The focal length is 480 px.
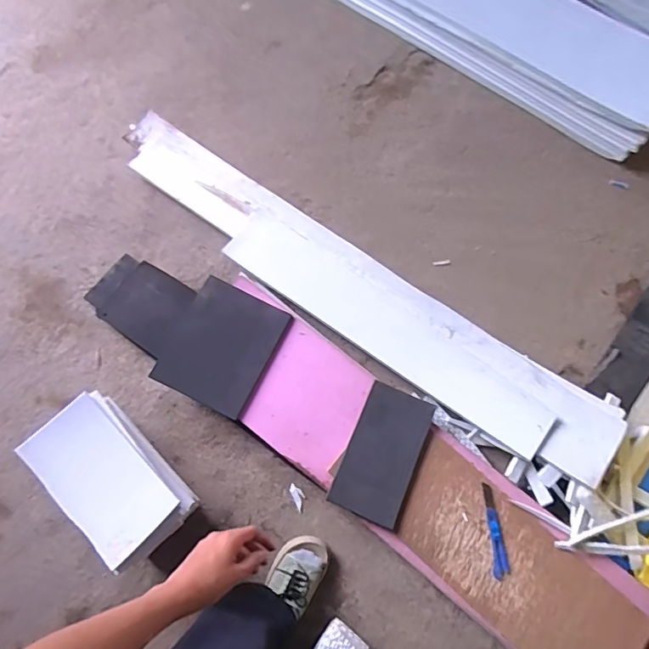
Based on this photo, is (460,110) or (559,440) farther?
(460,110)

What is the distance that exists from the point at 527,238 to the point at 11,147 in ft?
4.760

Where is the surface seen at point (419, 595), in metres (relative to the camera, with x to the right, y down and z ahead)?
(0.203, 0.580, 1.037)

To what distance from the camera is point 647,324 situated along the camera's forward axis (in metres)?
1.224

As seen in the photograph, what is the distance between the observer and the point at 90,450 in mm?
911

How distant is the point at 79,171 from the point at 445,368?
1110mm

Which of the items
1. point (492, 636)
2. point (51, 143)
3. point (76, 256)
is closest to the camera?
point (492, 636)

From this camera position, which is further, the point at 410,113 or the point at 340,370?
the point at 410,113

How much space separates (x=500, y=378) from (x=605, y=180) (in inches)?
26.75

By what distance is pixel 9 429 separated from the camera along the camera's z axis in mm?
1121

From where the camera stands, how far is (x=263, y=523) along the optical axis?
108.7cm

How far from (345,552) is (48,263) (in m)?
1.017

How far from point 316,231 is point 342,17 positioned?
76.6cm

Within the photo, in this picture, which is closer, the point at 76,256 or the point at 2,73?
the point at 76,256

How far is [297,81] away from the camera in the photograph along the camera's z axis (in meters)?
1.438

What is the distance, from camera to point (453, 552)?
1013 mm

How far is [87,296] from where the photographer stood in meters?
1.177

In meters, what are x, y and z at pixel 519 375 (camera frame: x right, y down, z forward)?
(0.456, 0.118, 1.130)

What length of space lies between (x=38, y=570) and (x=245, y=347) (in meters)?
0.660

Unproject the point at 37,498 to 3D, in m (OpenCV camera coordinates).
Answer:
(-0.639, 0.387, 1.077)

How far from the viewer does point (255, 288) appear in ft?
3.815

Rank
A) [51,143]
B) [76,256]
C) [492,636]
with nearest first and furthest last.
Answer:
[492,636], [76,256], [51,143]

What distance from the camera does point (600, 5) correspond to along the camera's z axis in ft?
4.948
